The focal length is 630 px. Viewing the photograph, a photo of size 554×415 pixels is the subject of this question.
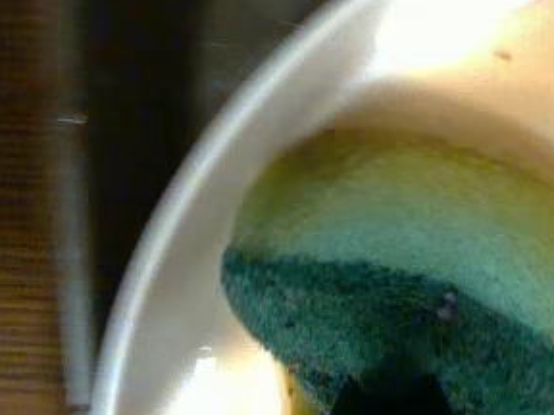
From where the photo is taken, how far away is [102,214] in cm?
11.0

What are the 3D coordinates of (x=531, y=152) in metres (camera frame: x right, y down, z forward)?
(0.039, -0.008, 0.091)

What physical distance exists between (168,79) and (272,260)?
0.034 m

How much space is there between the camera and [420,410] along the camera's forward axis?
77 millimetres

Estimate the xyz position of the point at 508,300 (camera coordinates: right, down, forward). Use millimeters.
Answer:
(32, 13, 84)

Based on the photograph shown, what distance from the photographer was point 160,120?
4.09 inches

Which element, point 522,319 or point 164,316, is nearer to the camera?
point 522,319

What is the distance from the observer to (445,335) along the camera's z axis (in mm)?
83

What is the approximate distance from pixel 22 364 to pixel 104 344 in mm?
15

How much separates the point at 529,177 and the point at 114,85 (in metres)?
0.066

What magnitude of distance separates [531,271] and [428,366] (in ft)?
0.065

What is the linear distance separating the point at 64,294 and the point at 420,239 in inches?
2.53

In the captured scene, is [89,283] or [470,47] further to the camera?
[89,283]

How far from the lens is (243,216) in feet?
0.318

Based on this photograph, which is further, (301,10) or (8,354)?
(8,354)

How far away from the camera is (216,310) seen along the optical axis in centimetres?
10.5

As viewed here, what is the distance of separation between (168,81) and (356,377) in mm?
54

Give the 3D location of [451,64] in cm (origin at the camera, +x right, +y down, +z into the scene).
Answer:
(2.6, -2.2, 9.1)

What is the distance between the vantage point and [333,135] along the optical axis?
3.74 inches

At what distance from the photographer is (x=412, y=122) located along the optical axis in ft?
0.306

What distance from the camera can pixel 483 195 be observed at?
0.283 feet
